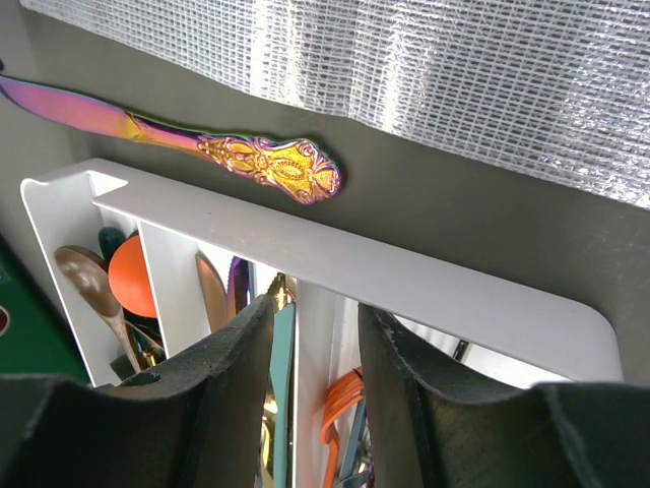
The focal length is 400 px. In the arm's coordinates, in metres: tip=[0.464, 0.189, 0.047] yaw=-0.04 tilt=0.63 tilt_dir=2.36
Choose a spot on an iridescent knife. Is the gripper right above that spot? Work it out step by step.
Iridescent knife: at (295, 167)
Spot straight below the gripper: (320, 296)
Error right in the picture ≈ -0.022 m
Error up in the picture ≈ 0.042 m
Picture right, in the arm's axes = (cos(yaw), sin(yaw)) = (cos(-0.04), sin(-0.04)) = (0.999, -0.040)
Picture up, in the arm's axes = (-sin(yaw), cos(yaw)) = (0.040, 0.999)
Move = error right × picture right + error up × picture up = -0.022 × (0.999, -0.040) + 0.042 × (0.040, 0.999) = (-0.020, 0.043) m
New position = tip + move = (0.464, 0.189) + (-0.020, 0.043) = (0.444, 0.232) m
Distance to move = √((-0.020)² + 0.043²) = 0.047 m
Lined up (within 0.02 m)? 0.047 ≥ 0.02, so no
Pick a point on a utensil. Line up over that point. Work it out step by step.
Utensil: at (79, 264)
Spot straight below the gripper: (320, 296)
Error right in the picture ≈ -0.146 m
Error up in the picture ≈ -0.023 m, after correcting for the viewing angle (in raw pixels, the point is above the landing spot)
Picture right, in the arm's axes = (cos(yaw), sin(yaw)) = (cos(-0.04), sin(-0.04)) = (0.999, -0.040)
Picture up, in the arm's axes = (-sin(yaw), cos(yaw)) = (0.040, 0.999)
Move = error right × picture right + error up × picture up = -0.146 × (0.999, -0.040) + (-0.023) × (0.040, 0.999) = (-0.147, -0.017) m
New position = tip + move = (0.464, 0.189) + (-0.147, -0.017) = (0.317, 0.172) m
Distance to move = √((-0.147)² + (-0.017)²) = 0.148 m
Already lined up (within 0.02 m)? 0.148 ≥ 0.02, so no
